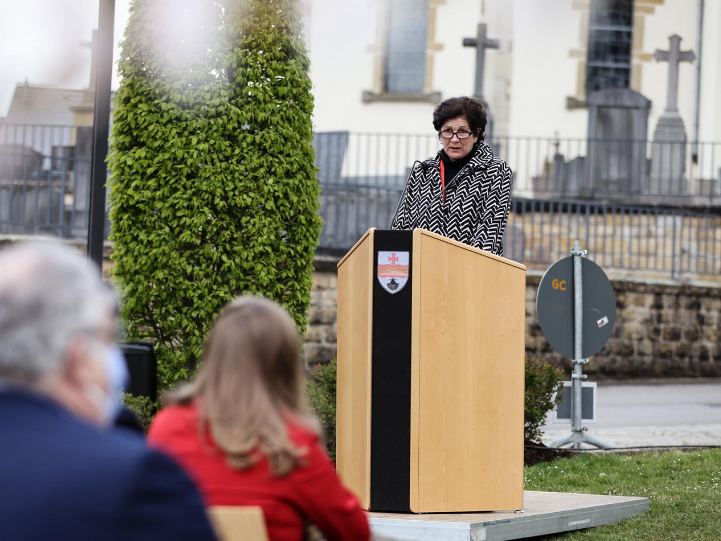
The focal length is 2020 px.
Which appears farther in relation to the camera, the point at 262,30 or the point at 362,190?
the point at 362,190

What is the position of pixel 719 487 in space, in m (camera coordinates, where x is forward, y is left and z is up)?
(12.83, -2.28, -1.38)

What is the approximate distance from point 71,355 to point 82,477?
35 cm

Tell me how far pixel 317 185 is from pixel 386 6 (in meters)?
27.2

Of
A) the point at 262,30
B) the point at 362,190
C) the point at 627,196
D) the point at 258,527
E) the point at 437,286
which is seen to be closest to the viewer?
the point at 258,527

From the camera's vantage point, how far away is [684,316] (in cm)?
3148

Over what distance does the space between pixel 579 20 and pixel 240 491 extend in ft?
129

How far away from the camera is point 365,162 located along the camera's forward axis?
38312 millimetres

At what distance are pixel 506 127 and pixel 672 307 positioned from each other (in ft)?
34.9

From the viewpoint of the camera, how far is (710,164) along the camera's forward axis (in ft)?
131

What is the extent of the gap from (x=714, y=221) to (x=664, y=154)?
6.23m

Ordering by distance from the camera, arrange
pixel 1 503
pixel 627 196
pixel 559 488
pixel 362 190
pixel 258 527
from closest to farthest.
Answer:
pixel 1 503
pixel 258 527
pixel 559 488
pixel 362 190
pixel 627 196

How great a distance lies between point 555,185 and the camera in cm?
3791

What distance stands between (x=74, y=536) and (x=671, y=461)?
1218 centimetres

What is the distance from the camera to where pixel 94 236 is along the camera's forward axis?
1450 centimetres

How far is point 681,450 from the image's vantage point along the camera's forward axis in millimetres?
16922

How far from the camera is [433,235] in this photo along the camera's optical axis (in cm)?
888

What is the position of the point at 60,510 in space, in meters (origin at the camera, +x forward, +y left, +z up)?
(3.10, 0.46, -0.37)

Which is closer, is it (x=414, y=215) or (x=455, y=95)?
(x=414, y=215)

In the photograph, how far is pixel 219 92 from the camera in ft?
51.5

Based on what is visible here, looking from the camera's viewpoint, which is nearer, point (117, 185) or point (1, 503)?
point (1, 503)

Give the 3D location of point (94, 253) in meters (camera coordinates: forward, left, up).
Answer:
(14.53, 1.91, 0.12)

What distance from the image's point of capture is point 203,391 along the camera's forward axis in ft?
15.1
